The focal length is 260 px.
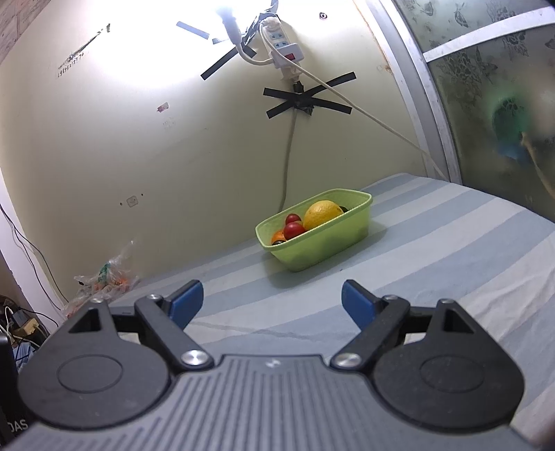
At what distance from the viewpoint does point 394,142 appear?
572mm

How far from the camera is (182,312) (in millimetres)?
106

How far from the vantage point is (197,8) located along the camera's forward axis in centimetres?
47.6

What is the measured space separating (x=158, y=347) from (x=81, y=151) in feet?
2.547

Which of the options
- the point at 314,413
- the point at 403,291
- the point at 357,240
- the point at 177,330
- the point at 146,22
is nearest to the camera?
the point at 314,413

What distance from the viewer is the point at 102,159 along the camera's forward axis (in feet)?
1.952

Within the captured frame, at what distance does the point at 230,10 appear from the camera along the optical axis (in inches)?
14.68

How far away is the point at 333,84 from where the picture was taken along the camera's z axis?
1.756ft

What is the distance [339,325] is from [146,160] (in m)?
0.592

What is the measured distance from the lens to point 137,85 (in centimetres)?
53.9

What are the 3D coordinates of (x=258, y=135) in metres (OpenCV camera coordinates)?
(-0.029, -0.202, 0.577)

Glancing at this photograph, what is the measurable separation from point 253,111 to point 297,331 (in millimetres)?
490

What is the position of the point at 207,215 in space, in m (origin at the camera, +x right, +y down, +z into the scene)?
(-0.158, -0.017, 0.636)

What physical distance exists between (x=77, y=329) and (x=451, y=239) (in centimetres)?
33.5

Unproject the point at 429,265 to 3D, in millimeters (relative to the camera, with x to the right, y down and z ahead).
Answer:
(168, 46, 235)

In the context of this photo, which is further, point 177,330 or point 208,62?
point 208,62

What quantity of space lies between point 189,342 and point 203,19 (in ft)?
2.315

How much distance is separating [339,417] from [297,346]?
0.674ft

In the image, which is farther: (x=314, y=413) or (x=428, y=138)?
(x=428, y=138)

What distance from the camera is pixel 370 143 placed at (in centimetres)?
57.5

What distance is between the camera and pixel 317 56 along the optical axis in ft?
1.694

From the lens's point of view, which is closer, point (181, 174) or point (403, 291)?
point (403, 291)

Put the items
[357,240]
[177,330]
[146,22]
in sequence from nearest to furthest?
[177,330] → [357,240] → [146,22]
